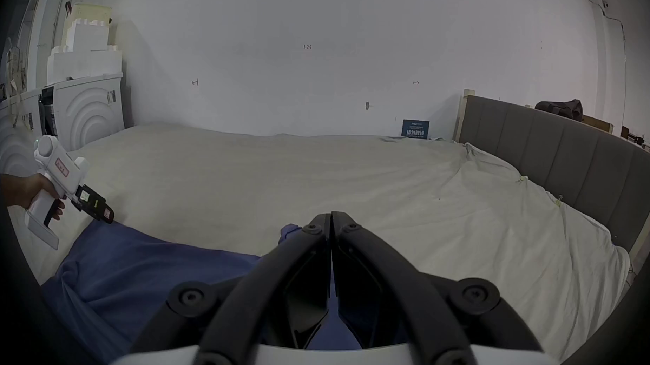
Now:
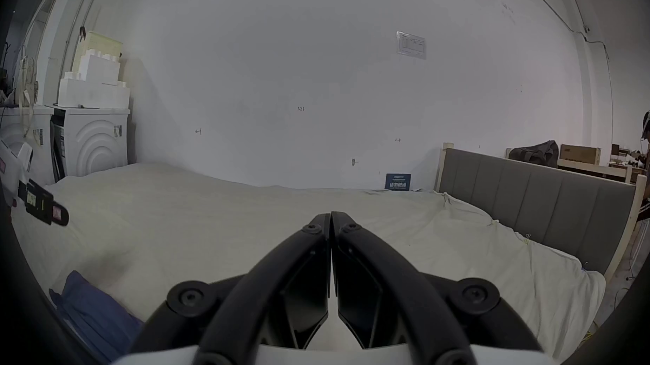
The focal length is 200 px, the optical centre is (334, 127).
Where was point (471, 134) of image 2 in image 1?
[491, 84]
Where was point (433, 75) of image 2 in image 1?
[453, 16]
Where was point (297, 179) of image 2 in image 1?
[306, 126]
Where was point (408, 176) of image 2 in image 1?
[426, 123]
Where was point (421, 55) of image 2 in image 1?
out of view
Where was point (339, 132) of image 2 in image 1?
[351, 72]
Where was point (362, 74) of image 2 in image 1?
[375, 9]
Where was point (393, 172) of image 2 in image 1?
[410, 118]
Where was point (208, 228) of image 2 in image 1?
[201, 184]
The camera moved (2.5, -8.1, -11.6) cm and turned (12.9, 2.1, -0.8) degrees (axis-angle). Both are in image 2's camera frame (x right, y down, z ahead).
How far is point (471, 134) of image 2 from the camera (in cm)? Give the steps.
In image 1: (491, 84)
Lens distortion: too large to triangulate
Depth by eye: about 128.6 cm
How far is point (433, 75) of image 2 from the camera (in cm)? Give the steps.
In image 1: (453, 16)
Lens distortion: too large to triangulate
Depth by eye: about 123.2 cm
